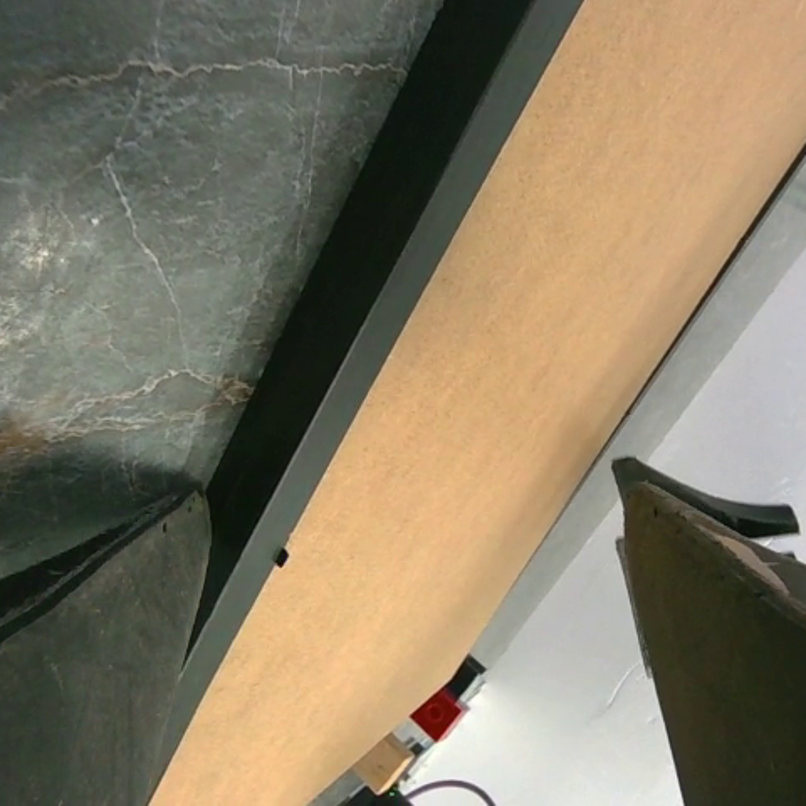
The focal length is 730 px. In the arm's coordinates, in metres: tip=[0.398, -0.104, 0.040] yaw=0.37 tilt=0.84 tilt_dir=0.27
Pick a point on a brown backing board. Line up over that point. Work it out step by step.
Brown backing board: pixel (672, 113)
Where the gripper would land: (339, 440)
Error right in the picture: about 0.150 m
Error up in the picture: about 0.004 m
Picture right, in the arm's axes = (cos(yaw), sin(yaw)) = (cos(0.37), sin(0.37)) = (0.932, 0.362)
Picture up, in the arm's axes = (-sin(yaw), cos(yaw)) = (-0.362, 0.932)
Move = error right * picture right + error up * picture up = 0.150 * (0.932, 0.362) + 0.004 * (-0.362, 0.932) = (0.138, 0.058) m
Target = tip + move = (0.398, -0.104) + (0.138, 0.058) = (0.536, -0.046) m
Length of the move = sqrt(0.138^2 + 0.058^2) = 0.150 m
Lined up before moving (within 0.02 m)? 0.150 >= 0.02, so no
